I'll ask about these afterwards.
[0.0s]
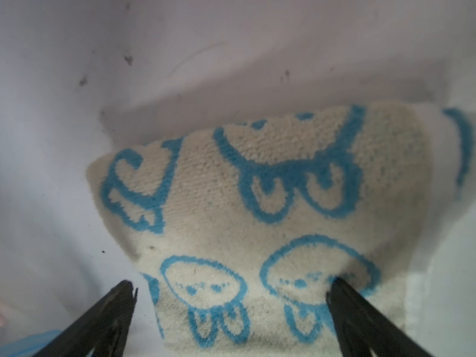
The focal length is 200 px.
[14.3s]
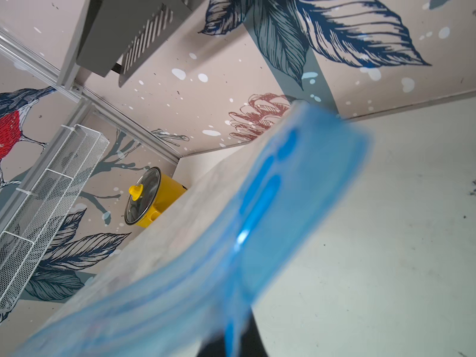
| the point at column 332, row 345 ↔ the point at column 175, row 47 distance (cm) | 55.3 |
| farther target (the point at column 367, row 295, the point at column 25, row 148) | point at column 25, row 148 |
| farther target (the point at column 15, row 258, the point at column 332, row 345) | point at column 15, row 258 |
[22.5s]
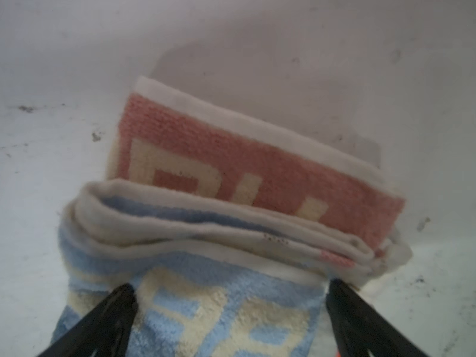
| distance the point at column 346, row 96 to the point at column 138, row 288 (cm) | 11.6 |
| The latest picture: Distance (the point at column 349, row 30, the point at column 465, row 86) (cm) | 5.5 |
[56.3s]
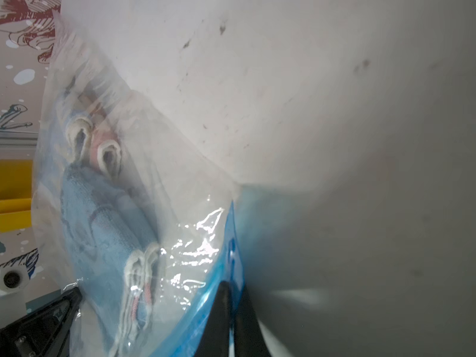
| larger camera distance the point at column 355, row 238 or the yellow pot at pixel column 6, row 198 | yellow pot at pixel column 6, row 198 |
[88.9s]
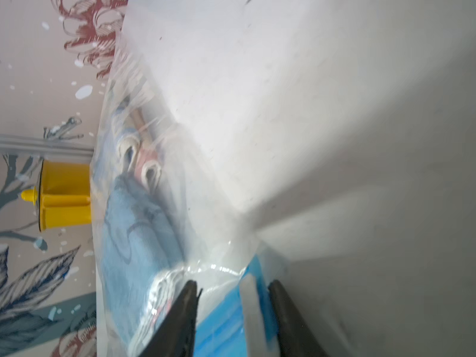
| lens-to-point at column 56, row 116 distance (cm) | 58.7 |
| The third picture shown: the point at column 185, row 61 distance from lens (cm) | 7.8 |
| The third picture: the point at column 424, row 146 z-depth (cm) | 9.3 |
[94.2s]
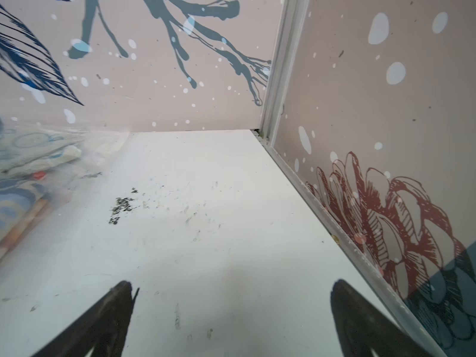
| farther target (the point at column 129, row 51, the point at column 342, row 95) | point at column 129, row 51 |
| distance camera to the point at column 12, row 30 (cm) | 31.9 |
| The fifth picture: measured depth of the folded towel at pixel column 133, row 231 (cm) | 17.1 |
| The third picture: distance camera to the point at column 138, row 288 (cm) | 8.4 |
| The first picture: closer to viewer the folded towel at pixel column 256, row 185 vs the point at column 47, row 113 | folded towel at pixel column 256, row 185 |
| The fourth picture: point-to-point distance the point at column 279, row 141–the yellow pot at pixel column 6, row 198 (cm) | 60.0 |
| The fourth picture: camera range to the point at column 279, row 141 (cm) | 7.6 |
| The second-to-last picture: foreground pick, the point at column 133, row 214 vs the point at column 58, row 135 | point at column 133, row 214 |
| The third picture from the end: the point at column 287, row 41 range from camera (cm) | 7.1 |
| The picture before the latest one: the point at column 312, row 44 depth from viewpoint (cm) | 8.6 |
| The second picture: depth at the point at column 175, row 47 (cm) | 41.4 |
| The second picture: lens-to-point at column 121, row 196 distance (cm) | 70.7 |
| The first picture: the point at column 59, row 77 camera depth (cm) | 9.3 |
